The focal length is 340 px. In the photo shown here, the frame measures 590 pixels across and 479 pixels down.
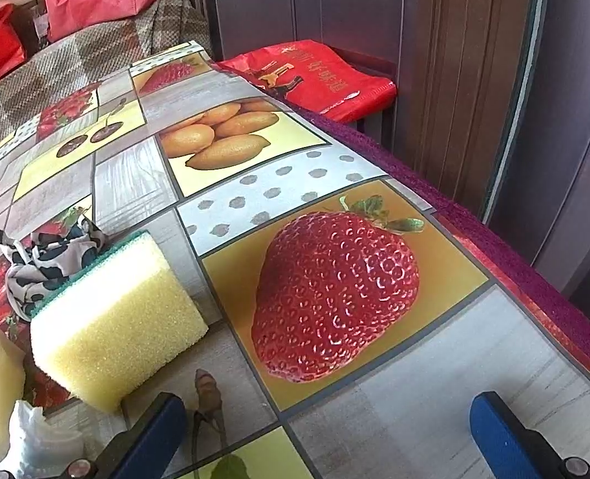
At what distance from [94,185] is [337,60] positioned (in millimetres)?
512

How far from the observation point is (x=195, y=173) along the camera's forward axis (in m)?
0.21

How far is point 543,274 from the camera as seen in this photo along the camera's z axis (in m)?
0.37

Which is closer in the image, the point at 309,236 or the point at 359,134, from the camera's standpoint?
the point at 309,236

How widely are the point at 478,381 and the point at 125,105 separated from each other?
1.417 ft

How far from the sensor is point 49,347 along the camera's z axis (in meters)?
0.09

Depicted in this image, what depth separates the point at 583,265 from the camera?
314 millimetres

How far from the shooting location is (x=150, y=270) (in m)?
0.10

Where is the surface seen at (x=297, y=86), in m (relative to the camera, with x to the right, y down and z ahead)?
(0.000, -0.274, 0.563)

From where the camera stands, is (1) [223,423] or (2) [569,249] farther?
(2) [569,249]

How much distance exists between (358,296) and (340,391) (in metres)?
0.04

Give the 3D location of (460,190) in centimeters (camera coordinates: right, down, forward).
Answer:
(16.7, -5.6, 31.8)

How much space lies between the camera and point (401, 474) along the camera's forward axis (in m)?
0.08

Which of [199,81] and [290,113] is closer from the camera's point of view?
[290,113]

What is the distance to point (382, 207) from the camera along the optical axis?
0.16m

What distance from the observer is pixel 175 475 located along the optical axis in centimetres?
9.0

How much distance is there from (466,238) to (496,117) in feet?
0.57
